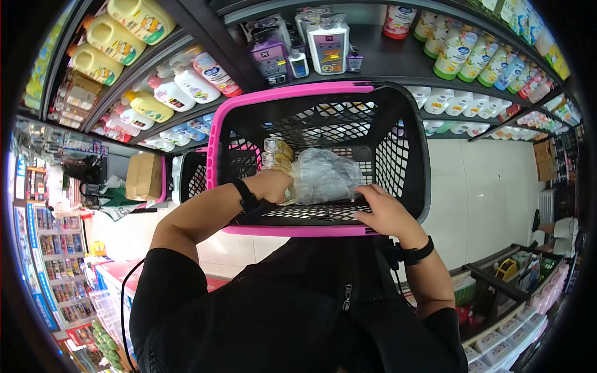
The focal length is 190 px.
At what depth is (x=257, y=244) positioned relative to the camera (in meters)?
1.373

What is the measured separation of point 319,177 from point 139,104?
816 mm

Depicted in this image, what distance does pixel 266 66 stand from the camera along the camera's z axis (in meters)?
0.456

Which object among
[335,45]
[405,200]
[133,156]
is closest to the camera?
[335,45]

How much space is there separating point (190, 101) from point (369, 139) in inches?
27.56

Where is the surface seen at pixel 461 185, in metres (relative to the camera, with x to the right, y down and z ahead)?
(1.294, 0.019, 1.120)

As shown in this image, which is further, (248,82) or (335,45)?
(248,82)

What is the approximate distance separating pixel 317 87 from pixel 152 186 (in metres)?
1.124

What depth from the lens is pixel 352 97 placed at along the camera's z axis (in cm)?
47.1

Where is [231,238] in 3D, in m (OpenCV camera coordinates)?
(-0.529, 0.428, 1.386)

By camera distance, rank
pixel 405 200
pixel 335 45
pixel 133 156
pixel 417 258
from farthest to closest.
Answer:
pixel 133 156, pixel 405 200, pixel 335 45, pixel 417 258

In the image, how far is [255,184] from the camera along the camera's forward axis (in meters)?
0.397

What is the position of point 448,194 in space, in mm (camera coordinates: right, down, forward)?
(1190, 86, 1180)

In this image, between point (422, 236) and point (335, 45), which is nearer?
point (422, 236)

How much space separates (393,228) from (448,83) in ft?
1.863

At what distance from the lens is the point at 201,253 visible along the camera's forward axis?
4.613ft

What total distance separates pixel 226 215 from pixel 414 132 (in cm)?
46.9

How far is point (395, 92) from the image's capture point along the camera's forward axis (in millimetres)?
395

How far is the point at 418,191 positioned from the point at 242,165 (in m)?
0.571

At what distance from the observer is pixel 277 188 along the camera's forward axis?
44.5cm

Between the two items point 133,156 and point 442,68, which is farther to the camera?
point 133,156

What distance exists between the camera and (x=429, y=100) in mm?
666

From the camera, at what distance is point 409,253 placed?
0.314 m
